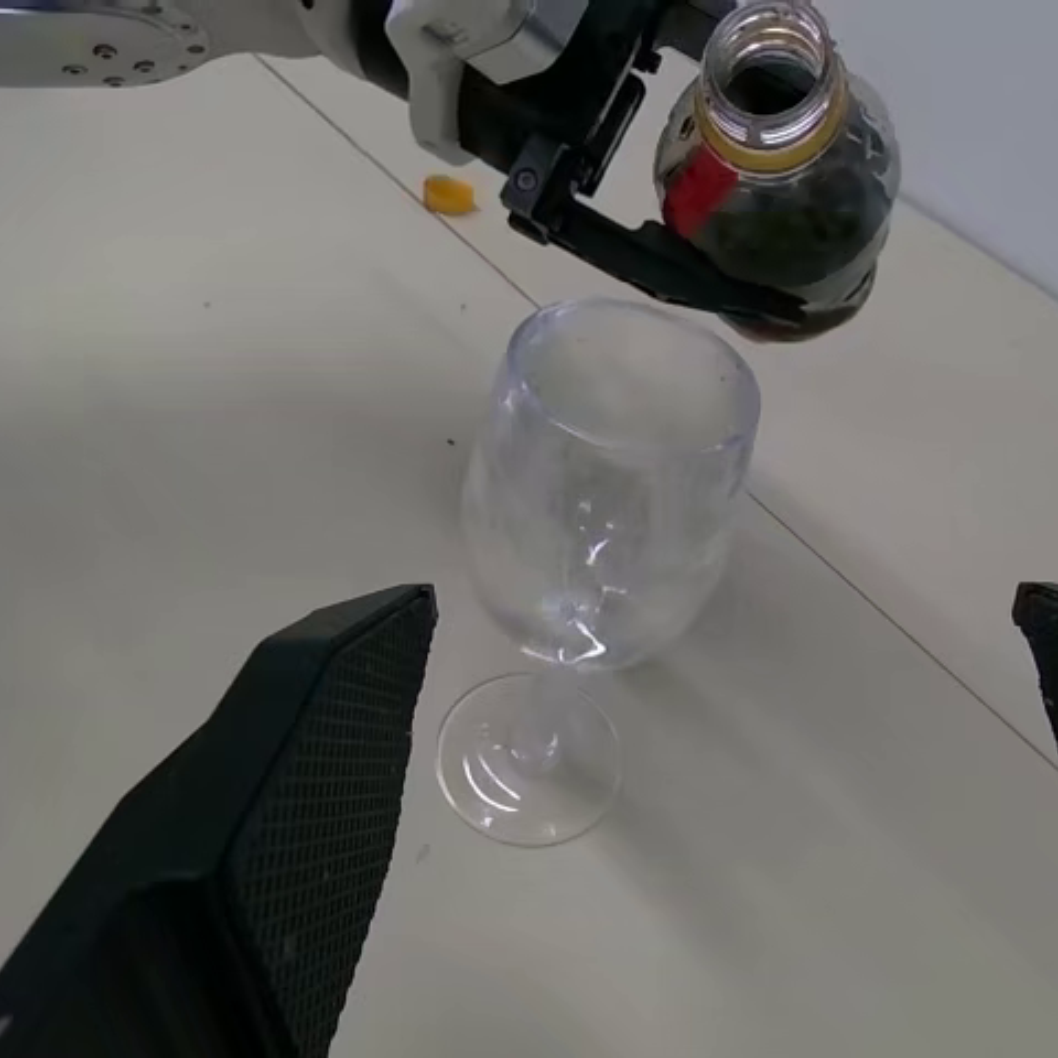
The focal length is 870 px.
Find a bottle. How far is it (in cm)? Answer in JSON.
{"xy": [776, 170], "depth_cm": 20.9}
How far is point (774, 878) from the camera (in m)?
0.30
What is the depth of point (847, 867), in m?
0.31
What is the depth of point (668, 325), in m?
0.21
